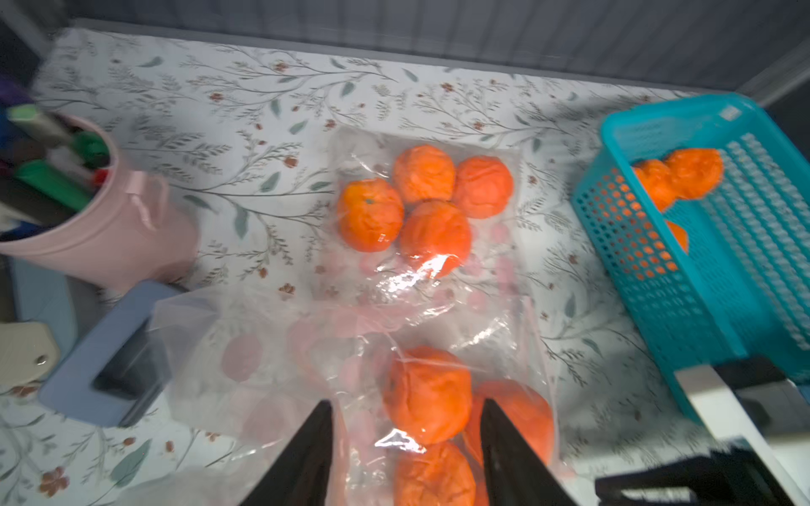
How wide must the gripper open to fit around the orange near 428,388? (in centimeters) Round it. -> 7 centimeters.
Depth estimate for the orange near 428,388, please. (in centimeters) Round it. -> 22 centimeters.
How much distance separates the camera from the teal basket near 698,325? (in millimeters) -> 260 millimeters.
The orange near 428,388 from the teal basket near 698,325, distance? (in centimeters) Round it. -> 26 centimeters.
